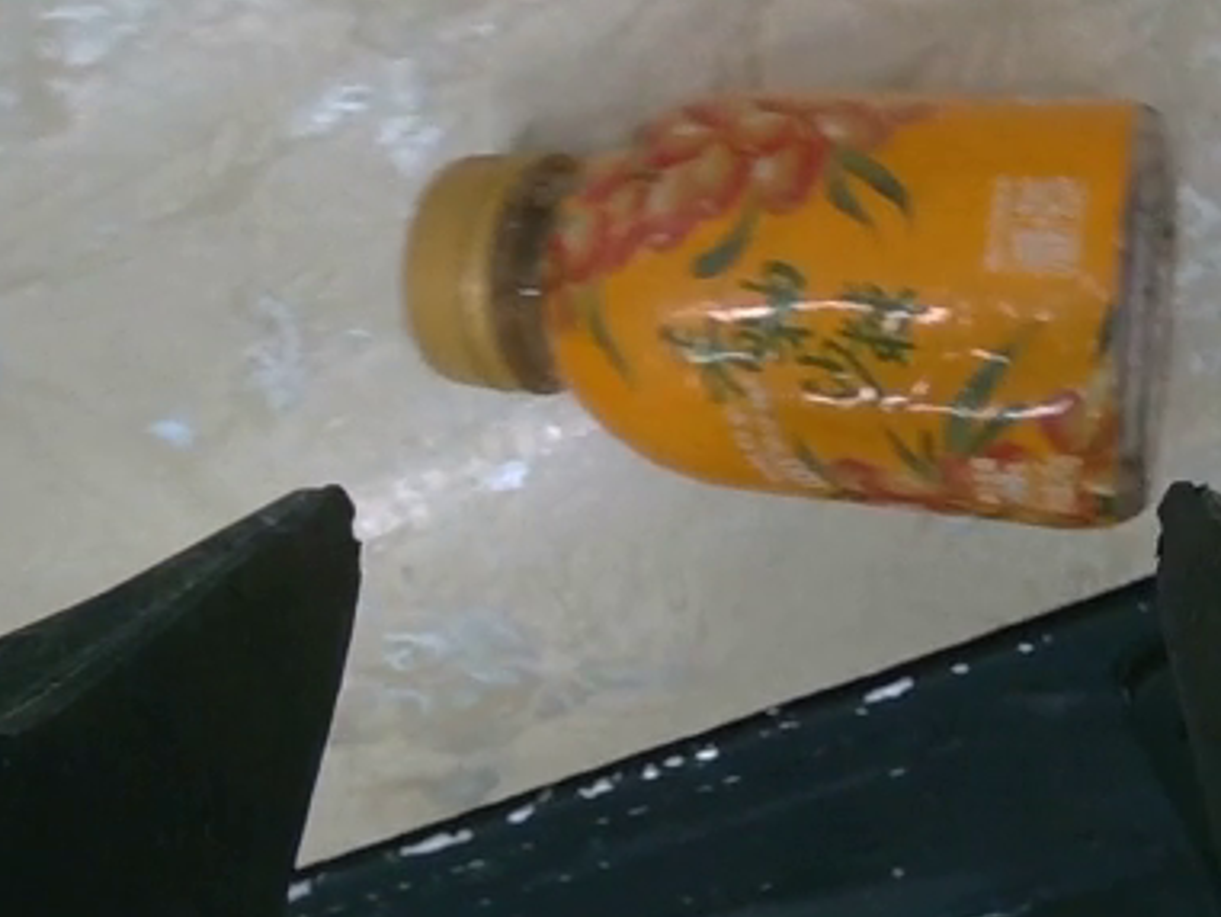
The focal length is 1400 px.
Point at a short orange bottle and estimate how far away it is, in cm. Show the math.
Position in the image: (825, 306)
Opposite edges: (784, 495), (793, 98)
Span in pixels = sqrt((793 - 784)**2 + (495 - 98)**2) = 397 px
True span ~ 5.8 cm
Distance = focal length * true span / span in pixels = 1400 * 5.8 / 397 = 20.5 cm
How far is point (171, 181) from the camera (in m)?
0.260
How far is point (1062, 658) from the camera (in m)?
0.278
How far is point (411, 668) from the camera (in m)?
0.301
